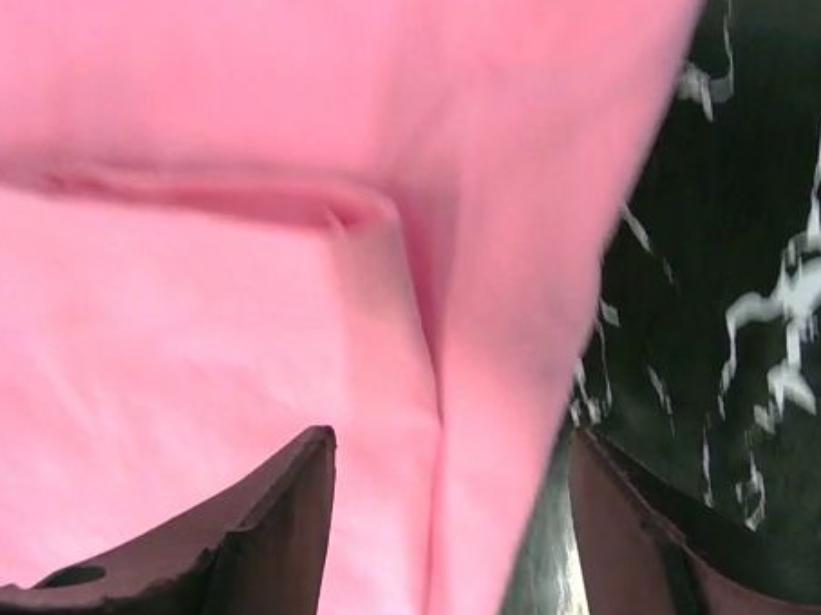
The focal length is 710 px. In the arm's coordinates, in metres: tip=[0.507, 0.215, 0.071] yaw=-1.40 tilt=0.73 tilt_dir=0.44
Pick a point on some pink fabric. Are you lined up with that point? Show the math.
Pink fabric: pixel (315, 152)
Spot straight below the gripper: (485, 400)
Gap right in the picture ≈ -0.047 m
Gap up in the picture ≈ 0.065 m
Picture right, in the arm's axes = (cos(yaw), sin(yaw)) = (cos(-1.40), sin(-1.40)) = (0.170, -0.985)
Picture up, in the arm's axes = (-sin(yaw), cos(yaw)) = (0.985, 0.170)
Move = gap right · picture right + gap up · picture up = -0.047 · (0.170, -0.985) + 0.065 · (0.985, 0.170) = (0.056, 0.057) m
Goal = tip + move = (0.507, 0.215) + (0.056, 0.057) = (0.563, 0.272) m
Distance to move = √(0.056² + 0.057²) = 0.080 m
Lined up (within 0.02 m)? 0.080 ≥ 0.02, so no
